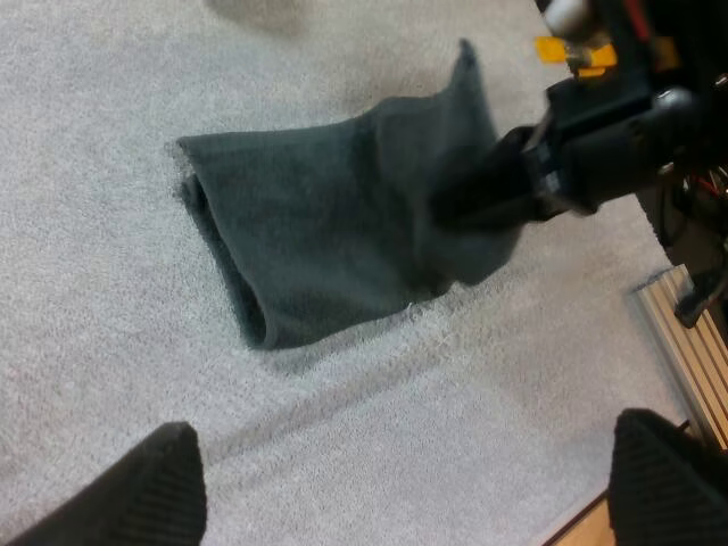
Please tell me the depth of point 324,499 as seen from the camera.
42.6 centimetres
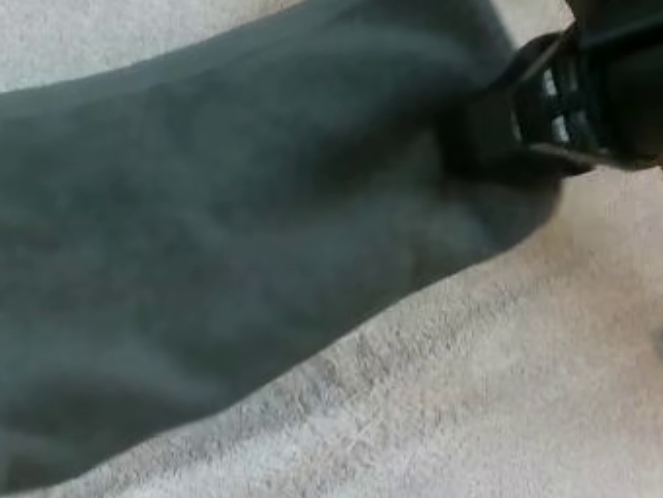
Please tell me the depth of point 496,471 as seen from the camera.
54.8 centimetres
